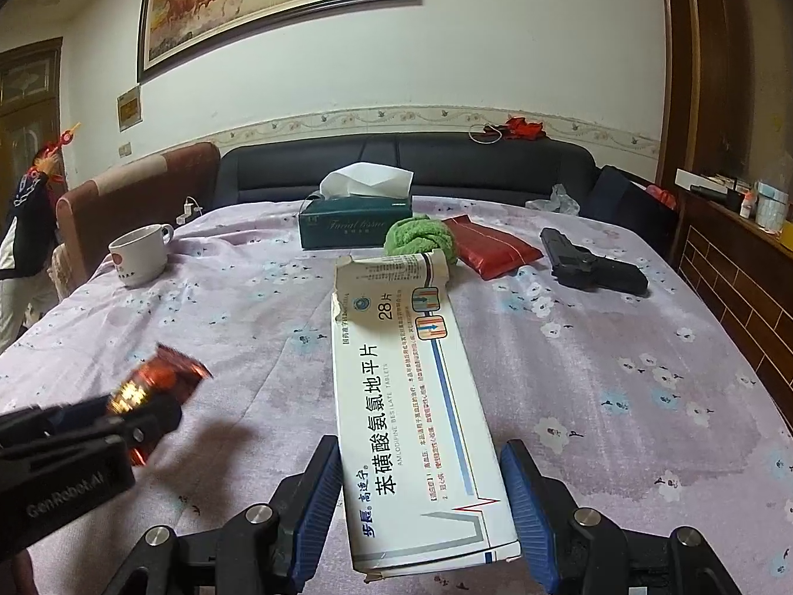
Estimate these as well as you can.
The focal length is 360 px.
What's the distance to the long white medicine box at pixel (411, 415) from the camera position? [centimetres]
I'd say 12.2 cm.

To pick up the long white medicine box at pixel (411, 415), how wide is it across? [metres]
Approximately 0.050 m.

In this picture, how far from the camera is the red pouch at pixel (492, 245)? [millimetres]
It's about 405 mm away.

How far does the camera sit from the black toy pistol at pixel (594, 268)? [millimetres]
It's about 361 mm away.

